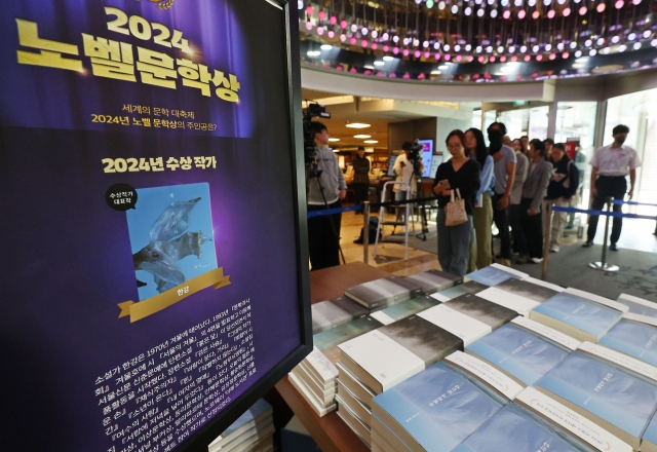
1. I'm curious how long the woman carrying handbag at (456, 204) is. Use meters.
about 1.41 meters
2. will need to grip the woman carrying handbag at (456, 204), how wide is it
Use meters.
about 0.34 meters
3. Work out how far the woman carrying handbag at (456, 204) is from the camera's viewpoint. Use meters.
about 3.95 meters
